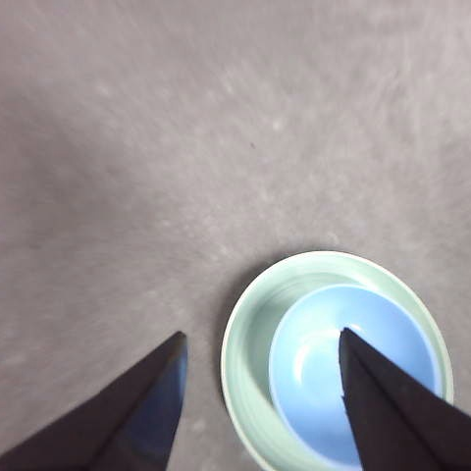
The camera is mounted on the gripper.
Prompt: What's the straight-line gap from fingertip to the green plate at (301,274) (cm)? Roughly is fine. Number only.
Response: 28

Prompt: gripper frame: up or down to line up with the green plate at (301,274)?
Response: down

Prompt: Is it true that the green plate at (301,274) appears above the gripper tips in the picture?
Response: yes

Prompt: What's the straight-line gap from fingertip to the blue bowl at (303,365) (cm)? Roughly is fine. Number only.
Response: 27

